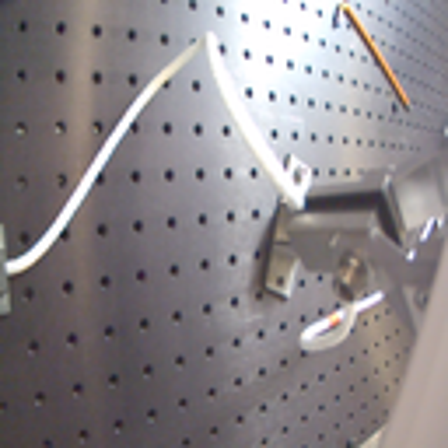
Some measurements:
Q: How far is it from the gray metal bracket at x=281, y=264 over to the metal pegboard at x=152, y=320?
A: 117 millimetres.
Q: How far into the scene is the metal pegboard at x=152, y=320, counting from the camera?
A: 242 millimetres.
